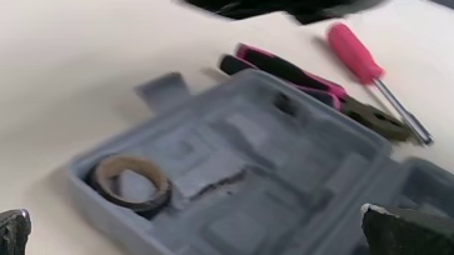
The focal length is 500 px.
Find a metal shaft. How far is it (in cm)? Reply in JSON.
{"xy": [409, 119], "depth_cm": 39.0}
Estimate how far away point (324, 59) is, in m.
0.458
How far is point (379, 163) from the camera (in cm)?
31.1
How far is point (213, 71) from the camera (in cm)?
40.4
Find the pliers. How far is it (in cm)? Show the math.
Pixel: (248, 56)
Endpoints: (228, 55), (410, 129)
Apparent size = sqrt((410 - 228)**2 + (129 - 55)**2) = 196 px
True size ~ 15.1 cm
Distance = focal length * true size / apparent size = 500 * 15.1 / 196 = 38.5 cm
